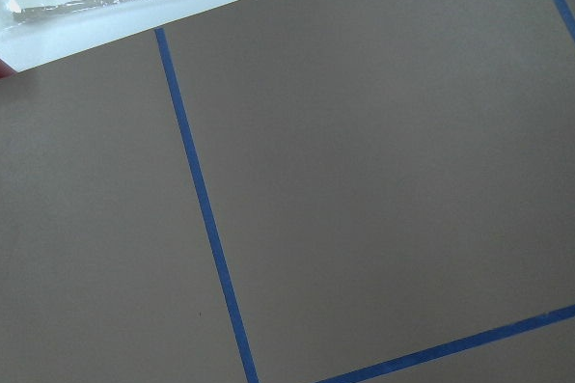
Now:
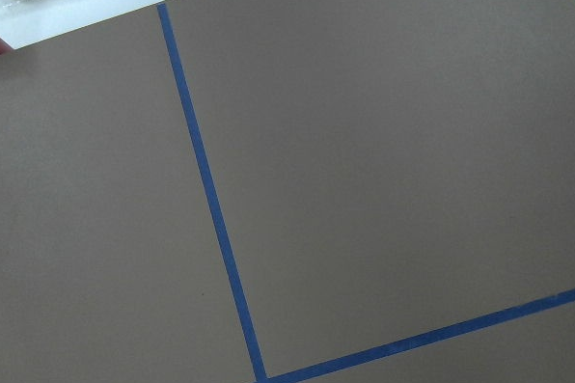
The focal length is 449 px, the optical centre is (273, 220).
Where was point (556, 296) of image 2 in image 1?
[548, 315]
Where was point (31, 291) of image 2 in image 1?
[30, 311]
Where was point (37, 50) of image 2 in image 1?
[38, 73]
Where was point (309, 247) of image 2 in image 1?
[304, 267]
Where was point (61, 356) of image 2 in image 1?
[59, 376]
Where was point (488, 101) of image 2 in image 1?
[479, 122]
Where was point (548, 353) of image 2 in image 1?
[541, 371]
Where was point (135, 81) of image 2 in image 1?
[133, 104]
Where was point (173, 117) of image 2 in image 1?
[170, 139]
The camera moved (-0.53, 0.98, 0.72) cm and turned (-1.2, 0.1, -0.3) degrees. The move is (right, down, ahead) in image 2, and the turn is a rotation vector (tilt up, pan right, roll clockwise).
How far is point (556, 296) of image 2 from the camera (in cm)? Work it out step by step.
Match in image 1: (548, 315)
Lens distortion: small
With the camera's turn undone = (548, 315) rotated by (1.2, -0.1, 0.3) degrees = (545, 307)
Shift in x = 545 - 556 = -11 px
Pixels from centre = 545 - 273 = 272 px
Depth = (focal length × move right - pixels from centre × move ahead) / shift = (449 × (-0.53) - 272 × 0.72) / (-11) = (-237.97 - 195.84) / (-11) = -433.81 / (-11) = 39.4 cm
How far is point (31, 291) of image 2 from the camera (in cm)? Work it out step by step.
Match in image 1: (30, 311)
Lens distortion: small
With the camera's turn undone = (30, 311) rotated by (1.2, -0.1, 0.3) degrees = (30, 300)
Shift in y = 300 - 291 = 9 px, too small to triangulate
Estimated depth ≈ 43.6 cm
